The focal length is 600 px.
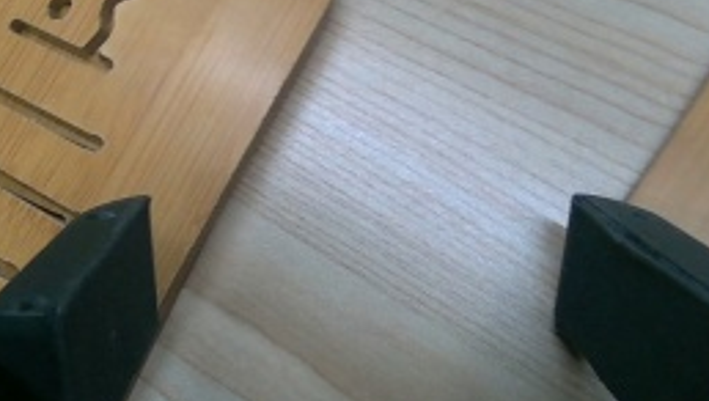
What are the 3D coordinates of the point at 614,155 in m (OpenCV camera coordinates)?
(0.047, -0.008, 0.112)

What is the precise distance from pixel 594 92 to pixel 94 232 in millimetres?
92

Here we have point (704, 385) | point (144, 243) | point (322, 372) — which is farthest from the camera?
point (322, 372)

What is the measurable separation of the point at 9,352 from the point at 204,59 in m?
0.073

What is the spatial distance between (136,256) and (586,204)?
0.065 meters

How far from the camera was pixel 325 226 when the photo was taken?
0.377ft

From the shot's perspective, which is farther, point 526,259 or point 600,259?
point 526,259

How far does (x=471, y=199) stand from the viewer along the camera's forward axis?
11.3 cm

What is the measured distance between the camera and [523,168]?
114 millimetres

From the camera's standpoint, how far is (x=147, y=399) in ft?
0.364

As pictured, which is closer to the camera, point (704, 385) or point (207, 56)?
point (704, 385)

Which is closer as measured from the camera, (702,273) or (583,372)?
(702,273)

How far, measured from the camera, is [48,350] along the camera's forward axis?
61mm

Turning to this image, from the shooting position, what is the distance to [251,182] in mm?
119

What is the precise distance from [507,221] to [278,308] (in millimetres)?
45

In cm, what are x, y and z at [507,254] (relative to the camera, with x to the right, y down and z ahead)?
(2.7, 1.0, 11.0)

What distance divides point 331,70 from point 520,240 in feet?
0.164

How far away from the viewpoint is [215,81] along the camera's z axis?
116 mm

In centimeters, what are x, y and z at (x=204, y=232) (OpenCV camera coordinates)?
(-2.9, 0.6, 11.3)

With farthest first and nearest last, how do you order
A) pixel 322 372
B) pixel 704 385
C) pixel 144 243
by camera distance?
pixel 322 372, pixel 144 243, pixel 704 385

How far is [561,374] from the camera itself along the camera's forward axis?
10.5cm

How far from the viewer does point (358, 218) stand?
11.5 cm

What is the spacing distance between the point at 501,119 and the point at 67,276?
0.269ft
